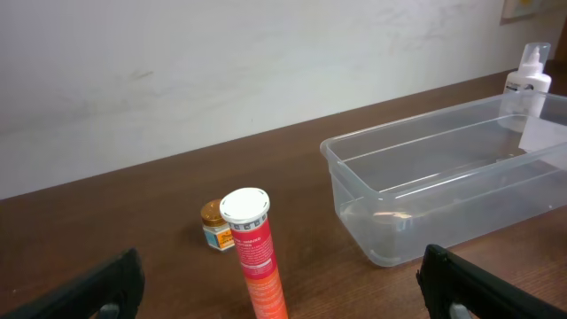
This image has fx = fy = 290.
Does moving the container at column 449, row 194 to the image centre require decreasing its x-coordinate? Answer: yes
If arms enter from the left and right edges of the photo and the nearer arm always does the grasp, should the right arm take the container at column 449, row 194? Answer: yes
